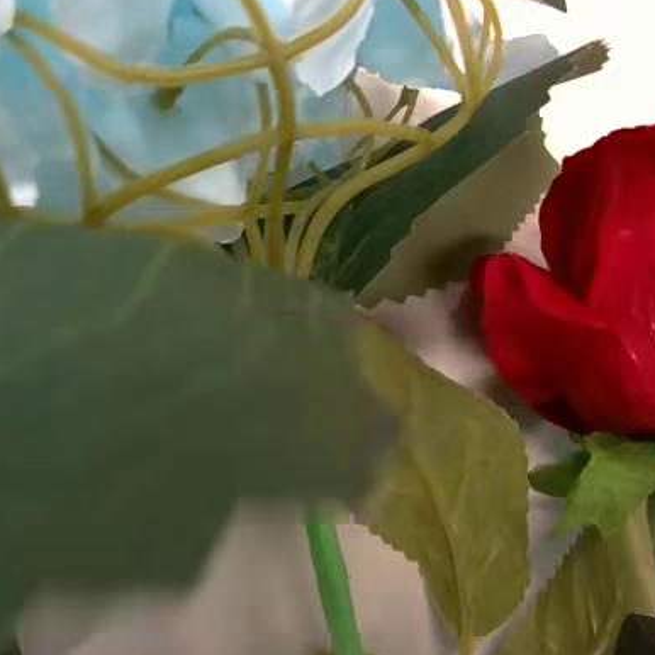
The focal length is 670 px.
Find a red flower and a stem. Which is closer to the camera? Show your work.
Red flower: at (632, 304), depth ≈ 10.4 cm
Stem: at (465, 652), depth ≈ 12.5 cm
Depths: 10.4 < 12.5
Answer: red flower
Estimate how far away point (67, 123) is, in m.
0.071
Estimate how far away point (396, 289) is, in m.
0.153
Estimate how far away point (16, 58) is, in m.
0.066
